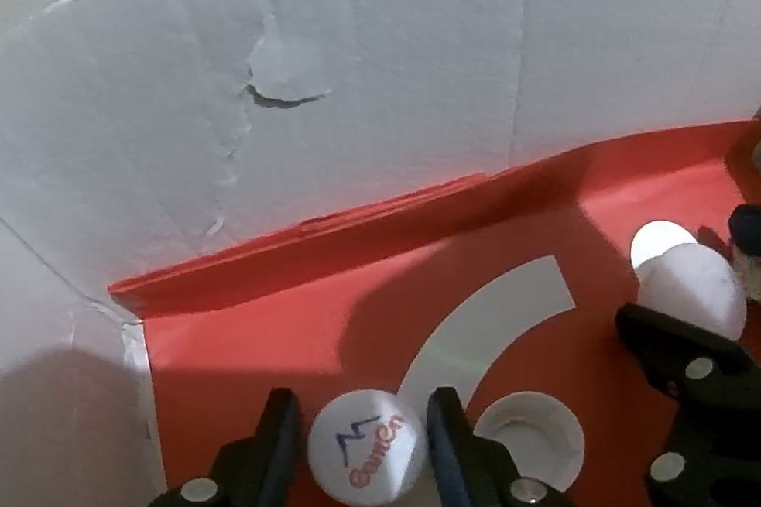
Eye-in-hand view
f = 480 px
Toward the logo ball, does the cardboard box at [378, 70] need to move up or down in the image?
down
Fingers open to 0.06 metres. Is the logo ball narrow enough for them? Yes or no?
yes
